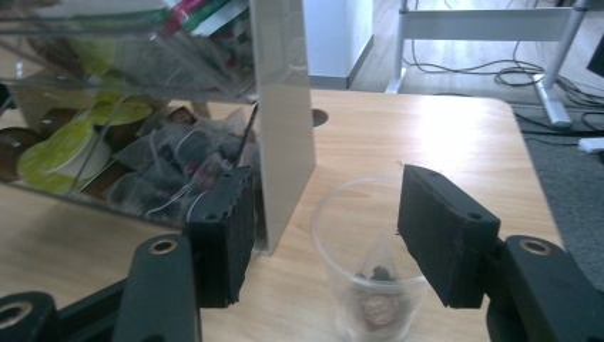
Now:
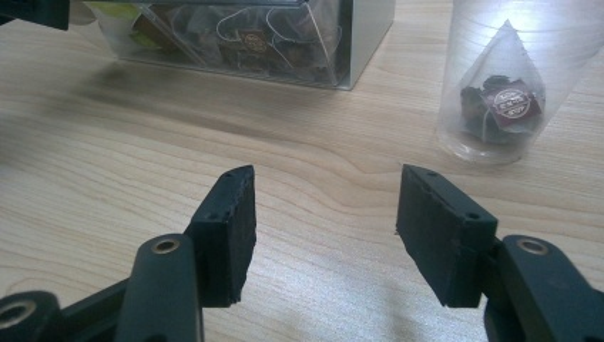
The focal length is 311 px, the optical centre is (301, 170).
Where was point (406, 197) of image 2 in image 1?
on the gripper
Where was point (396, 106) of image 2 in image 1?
[308, 276]
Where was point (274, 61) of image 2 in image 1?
hidden
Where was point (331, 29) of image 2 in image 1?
hidden
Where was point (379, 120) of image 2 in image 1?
[292, 294]
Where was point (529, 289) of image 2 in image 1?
on the gripper
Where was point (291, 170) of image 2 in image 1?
out of view
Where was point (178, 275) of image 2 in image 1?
on the gripper
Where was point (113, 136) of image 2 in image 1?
hidden
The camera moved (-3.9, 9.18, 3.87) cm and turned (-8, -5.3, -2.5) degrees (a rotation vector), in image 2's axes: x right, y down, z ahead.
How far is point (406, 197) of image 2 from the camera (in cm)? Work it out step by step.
Match in image 1: it moves with the camera, so can't triangulate
Estimated depth: about 9.8 cm
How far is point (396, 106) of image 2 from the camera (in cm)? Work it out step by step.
Match in image 1: (308, 276)
Lens distortion: small
With the camera's turn undone = (308, 276) rotated by (8, 5.3, 2.5) degrees = (333, 231)
Disparity in y = 231 - 106 = 125 px
Pixels from centre = 231 - 170 = 61 px
Depth = (focal length * move down - pixels from centre * move ahead) / disparity = (311 * 9.18 - 61 * 3.87) / 125 = (2854.98 - 236.07) / 125 = 2618.91 / 125 = 21.0 cm
